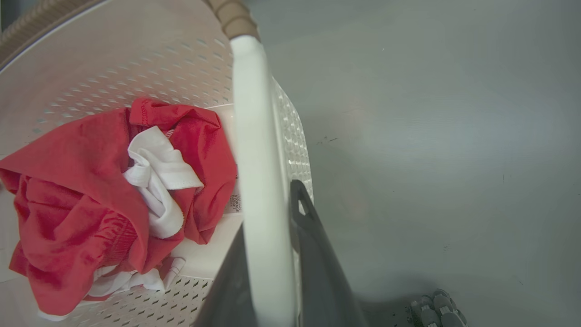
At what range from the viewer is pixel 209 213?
220 millimetres

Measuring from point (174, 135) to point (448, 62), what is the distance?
1.085 ft

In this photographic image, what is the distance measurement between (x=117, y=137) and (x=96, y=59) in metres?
0.058

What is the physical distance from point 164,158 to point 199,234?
3.23 inches

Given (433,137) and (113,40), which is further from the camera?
(433,137)

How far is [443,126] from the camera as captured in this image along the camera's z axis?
277mm

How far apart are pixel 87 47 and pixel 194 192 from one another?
129mm

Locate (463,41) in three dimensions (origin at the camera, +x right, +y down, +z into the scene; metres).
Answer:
(0.216, -0.174, 0.270)

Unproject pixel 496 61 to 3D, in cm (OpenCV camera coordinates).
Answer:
(25.2, -14.5, 26.1)

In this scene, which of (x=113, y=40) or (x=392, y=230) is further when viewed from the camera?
(x=392, y=230)

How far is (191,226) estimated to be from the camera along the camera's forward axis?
0.211 meters

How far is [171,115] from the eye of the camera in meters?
0.203

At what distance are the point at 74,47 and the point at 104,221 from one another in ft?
0.399

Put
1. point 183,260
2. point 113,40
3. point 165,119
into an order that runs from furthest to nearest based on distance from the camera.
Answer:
point 183,260 > point 165,119 > point 113,40

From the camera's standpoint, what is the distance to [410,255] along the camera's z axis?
278mm

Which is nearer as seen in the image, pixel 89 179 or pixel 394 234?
pixel 89 179

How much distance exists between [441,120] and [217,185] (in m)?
0.280

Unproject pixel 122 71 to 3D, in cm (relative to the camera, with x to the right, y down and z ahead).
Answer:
(-12.9, -8.3, 16.7)

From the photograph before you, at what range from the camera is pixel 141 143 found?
180 mm

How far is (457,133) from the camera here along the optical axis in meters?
0.273

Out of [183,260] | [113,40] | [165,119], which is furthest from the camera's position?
[183,260]

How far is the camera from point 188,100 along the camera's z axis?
21.4 centimetres

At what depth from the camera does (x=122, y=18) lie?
0.405 feet
